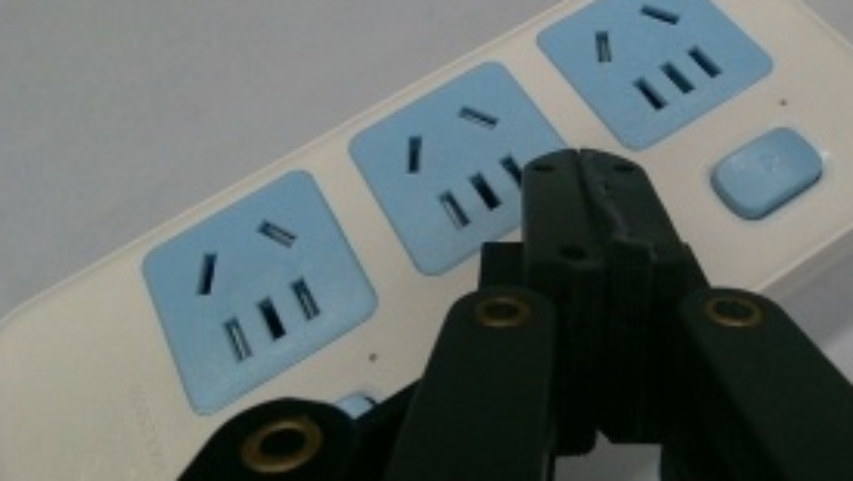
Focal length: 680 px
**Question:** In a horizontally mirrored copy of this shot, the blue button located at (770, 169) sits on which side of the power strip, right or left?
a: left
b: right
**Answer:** a

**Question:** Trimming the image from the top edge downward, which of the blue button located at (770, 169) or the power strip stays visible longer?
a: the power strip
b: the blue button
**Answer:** a

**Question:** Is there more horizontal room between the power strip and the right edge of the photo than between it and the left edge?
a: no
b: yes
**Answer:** b

